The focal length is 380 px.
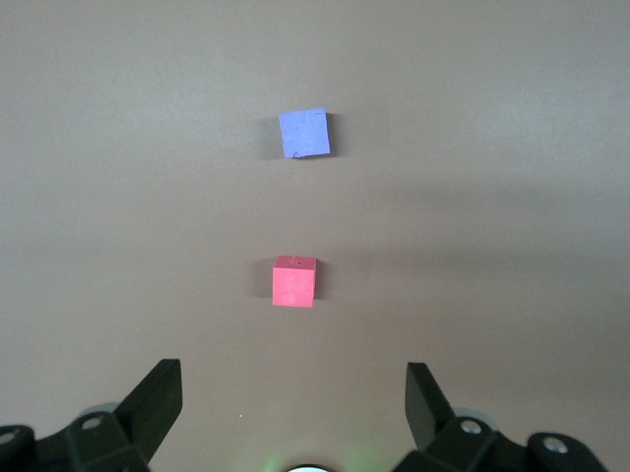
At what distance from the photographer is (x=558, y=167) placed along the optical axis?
0.562m

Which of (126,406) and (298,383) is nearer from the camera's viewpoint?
(126,406)

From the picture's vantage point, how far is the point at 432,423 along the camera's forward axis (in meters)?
0.117

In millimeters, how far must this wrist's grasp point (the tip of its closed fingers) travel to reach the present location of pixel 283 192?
443

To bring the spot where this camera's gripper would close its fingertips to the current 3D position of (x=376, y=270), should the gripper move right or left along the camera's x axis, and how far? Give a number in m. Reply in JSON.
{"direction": "right", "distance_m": 0.103}

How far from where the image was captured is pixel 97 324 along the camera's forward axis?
0.645m

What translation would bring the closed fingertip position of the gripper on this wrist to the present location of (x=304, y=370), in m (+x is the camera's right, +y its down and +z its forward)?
(-0.013, 0.160, 0.488)

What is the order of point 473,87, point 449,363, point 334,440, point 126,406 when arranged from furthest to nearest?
point 334,440 → point 449,363 → point 473,87 → point 126,406

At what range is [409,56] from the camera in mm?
535

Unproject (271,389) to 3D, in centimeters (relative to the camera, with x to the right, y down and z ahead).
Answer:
(-8.2, 26.1, 66.3)

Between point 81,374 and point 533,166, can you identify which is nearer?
point 533,166

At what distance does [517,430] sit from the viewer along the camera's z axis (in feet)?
2.182

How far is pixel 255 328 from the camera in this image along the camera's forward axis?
2.091 ft

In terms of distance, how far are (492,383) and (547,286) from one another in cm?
18.8

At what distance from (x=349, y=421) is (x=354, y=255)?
0.306 meters

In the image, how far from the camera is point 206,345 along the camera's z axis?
64.8 centimetres

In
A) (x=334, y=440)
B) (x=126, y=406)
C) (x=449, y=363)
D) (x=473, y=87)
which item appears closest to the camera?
(x=126, y=406)

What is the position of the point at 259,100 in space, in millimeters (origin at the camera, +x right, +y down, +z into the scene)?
(-85, -203, 555)

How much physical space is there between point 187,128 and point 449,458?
0.571 m

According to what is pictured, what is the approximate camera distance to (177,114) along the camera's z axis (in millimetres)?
562

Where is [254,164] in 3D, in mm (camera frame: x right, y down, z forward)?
(-96, -114, 576)

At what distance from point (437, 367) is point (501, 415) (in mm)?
150

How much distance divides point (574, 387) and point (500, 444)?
2.271 feet

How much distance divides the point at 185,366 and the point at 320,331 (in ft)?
0.800

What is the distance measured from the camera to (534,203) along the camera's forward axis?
0.575 m

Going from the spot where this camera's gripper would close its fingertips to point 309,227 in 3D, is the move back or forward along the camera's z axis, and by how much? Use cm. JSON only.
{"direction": "forward", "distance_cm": 43.1}

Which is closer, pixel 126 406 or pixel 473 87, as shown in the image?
pixel 126 406
